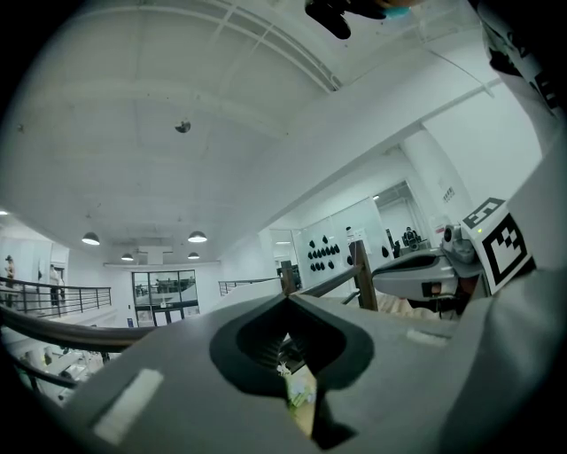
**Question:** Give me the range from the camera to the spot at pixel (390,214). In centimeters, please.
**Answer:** 374

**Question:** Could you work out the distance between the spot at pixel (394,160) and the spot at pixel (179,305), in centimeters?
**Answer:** 827

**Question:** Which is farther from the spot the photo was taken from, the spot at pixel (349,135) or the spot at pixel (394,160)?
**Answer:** spot at pixel (394,160)

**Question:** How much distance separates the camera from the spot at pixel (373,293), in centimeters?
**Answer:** 119

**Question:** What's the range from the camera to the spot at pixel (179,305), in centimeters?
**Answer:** 397

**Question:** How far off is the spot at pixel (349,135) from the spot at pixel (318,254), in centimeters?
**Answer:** 331

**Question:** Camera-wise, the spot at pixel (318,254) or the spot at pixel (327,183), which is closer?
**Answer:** spot at pixel (327,183)

